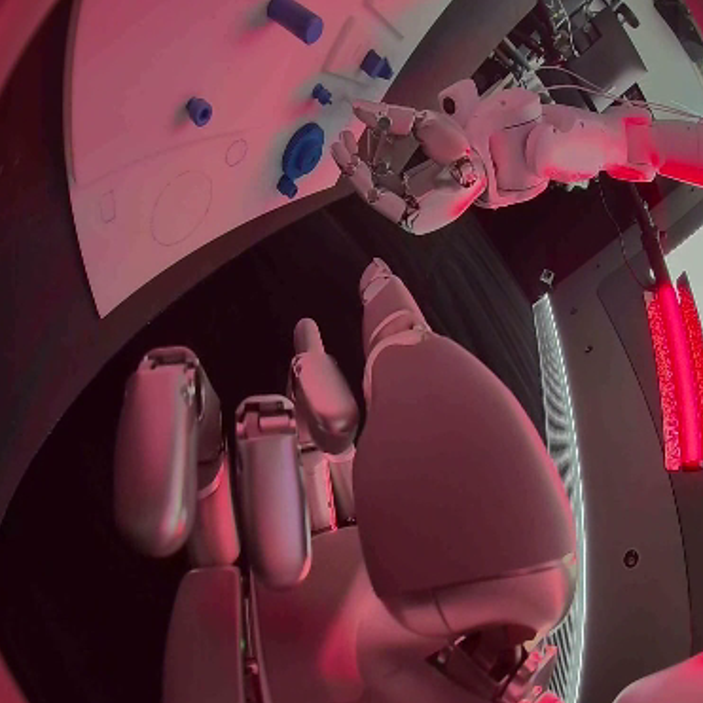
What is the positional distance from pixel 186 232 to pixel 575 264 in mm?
3902

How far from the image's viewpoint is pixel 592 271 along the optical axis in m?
2.270

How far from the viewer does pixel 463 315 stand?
1.441 meters

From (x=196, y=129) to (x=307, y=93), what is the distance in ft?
0.393

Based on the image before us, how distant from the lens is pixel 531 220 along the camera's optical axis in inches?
96.48

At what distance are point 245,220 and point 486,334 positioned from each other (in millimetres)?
1640

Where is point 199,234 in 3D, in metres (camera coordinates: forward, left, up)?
(0.230, 0.156, 0.097)

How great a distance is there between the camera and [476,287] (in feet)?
5.757

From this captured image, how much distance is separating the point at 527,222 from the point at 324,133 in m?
3.229

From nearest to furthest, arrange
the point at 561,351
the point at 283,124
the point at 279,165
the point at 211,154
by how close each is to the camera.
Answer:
the point at 211,154
the point at 283,124
the point at 279,165
the point at 561,351

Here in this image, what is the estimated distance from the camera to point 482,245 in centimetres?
229.9

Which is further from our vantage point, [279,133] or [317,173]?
[317,173]

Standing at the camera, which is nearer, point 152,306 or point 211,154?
point 211,154

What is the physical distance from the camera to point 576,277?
8.006 feet

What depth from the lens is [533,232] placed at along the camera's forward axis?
2.499m

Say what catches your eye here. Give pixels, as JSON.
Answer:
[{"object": "cylinder", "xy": [294, 18]}, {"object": "dark table", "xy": [294, 290]}, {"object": "white task board", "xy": [160, 91]}]

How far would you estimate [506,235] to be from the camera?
2.624 m

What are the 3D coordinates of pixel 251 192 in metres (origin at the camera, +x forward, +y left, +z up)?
(0.257, 0.114, 0.142)
